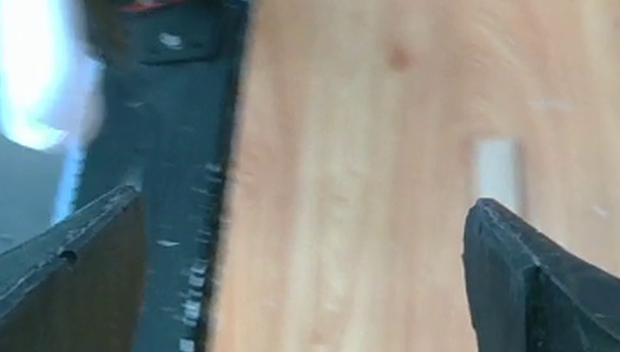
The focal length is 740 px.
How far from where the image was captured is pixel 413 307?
438 millimetres

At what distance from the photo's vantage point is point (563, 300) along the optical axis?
0.088m

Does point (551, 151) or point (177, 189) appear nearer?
point (551, 151)

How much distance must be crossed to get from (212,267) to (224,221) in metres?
0.032

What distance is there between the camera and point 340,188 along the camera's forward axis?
0.480 meters

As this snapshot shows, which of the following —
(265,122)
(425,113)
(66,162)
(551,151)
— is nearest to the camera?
(551,151)

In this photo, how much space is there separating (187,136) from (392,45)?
0.160 meters

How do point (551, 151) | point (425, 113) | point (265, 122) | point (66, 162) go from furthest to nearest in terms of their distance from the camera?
point (66, 162) > point (265, 122) > point (425, 113) > point (551, 151)

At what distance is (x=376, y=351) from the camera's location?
43.8 cm

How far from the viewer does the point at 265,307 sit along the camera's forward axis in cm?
47.5

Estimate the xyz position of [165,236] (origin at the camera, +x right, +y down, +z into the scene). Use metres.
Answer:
(-0.099, 0.041, 0.520)

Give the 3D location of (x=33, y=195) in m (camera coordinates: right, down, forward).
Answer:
(-0.210, 0.014, 0.576)

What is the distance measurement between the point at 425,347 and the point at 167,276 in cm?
18.3

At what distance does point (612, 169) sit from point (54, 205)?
15.42 inches

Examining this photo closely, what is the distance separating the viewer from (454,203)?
1.466 ft

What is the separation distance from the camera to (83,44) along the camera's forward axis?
262mm

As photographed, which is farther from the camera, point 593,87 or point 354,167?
point 354,167

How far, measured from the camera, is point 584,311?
0.085 metres

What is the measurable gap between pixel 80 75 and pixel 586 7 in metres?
0.327

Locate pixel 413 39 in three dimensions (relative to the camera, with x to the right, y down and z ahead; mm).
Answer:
(70, -92, 493)

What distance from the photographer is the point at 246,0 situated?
560 mm

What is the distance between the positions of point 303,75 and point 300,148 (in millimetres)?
55

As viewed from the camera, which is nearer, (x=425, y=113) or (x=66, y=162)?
(x=425, y=113)
